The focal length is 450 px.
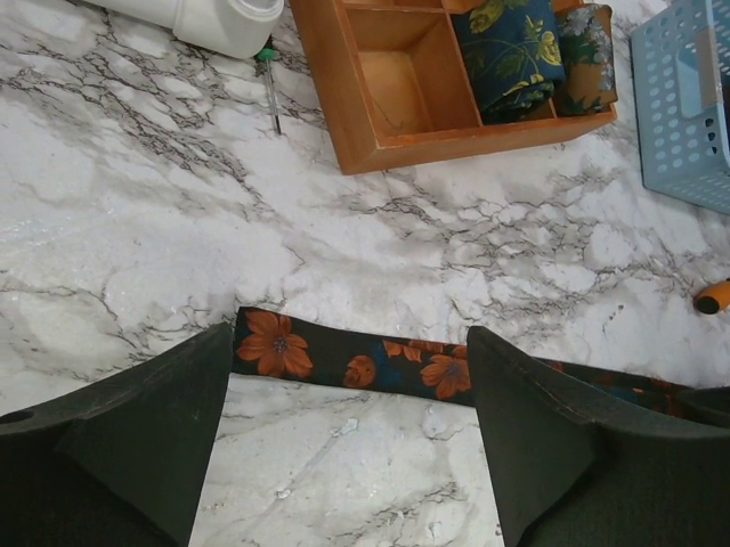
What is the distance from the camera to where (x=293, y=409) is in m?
0.262

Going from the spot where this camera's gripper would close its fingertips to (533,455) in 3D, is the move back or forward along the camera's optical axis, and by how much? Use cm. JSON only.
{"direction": "back", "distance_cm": 5.8}

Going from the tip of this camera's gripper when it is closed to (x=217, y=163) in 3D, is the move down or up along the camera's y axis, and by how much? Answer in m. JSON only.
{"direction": "up", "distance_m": 0.086}

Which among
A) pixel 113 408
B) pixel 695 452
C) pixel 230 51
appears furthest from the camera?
pixel 230 51

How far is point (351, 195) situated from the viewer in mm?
302

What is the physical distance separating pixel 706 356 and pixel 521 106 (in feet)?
1.308

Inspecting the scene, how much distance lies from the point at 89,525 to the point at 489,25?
326 mm

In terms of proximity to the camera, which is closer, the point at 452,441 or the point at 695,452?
the point at 695,452

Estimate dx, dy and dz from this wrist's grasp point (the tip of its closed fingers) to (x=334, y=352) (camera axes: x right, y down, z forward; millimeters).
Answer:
(-13, 25, 116)

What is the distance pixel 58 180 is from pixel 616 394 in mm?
447

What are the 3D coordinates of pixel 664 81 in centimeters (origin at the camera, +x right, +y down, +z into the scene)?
(31.5, -21.1, 47.1)

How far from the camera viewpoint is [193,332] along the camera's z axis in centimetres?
24.1

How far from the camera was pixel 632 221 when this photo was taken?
46.6 cm

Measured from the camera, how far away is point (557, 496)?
80mm

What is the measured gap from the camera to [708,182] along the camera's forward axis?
0.456 metres

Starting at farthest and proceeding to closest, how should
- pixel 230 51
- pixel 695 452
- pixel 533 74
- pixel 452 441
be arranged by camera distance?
pixel 452 441
pixel 533 74
pixel 230 51
pixel 695 452

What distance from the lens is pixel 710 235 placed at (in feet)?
1.800

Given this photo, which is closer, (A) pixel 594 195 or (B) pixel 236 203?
(B) pixel 236 203

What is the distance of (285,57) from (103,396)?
0.265 meters

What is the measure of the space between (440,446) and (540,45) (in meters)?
0.274

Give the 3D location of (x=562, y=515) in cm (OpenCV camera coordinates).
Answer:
(3.4, 4.1, 7.7)

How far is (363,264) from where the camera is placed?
0.979ft

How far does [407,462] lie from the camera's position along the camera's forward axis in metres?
0.295

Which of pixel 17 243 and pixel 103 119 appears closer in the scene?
pixel 17 243

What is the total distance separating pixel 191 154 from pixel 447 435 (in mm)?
247

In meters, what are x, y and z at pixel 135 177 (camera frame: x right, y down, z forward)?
(-0.125, -0.054, 0.237)

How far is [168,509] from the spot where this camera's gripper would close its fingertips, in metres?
0.071
